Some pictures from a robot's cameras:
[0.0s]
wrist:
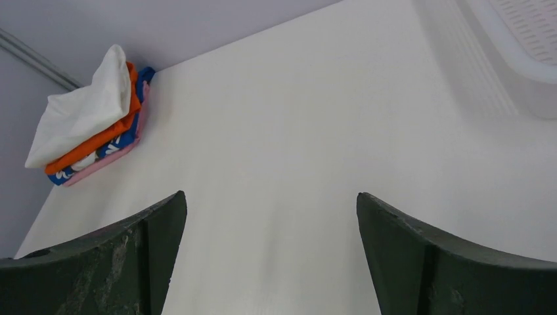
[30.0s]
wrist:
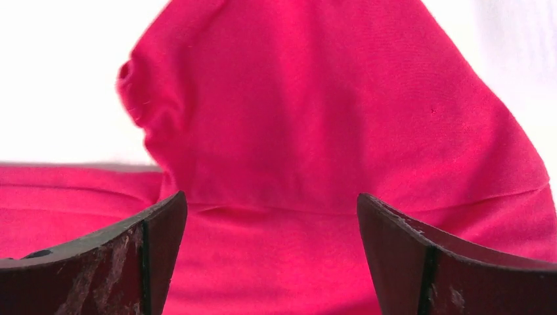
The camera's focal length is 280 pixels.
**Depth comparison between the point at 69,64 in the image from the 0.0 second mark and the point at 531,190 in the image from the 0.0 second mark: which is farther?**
It would be the point at 69,64 in the image from the 0.0 second mark.

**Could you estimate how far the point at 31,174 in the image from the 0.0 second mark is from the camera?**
Roughly 27.9 inches from the viewpoint.

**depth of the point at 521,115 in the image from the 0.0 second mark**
That's 11.0 inches.

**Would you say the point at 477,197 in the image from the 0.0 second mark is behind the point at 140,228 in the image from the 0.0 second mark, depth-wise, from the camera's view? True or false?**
true

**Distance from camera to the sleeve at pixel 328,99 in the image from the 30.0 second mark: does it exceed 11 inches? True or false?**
false

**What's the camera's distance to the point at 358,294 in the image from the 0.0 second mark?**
Maybe 10.5 inches.

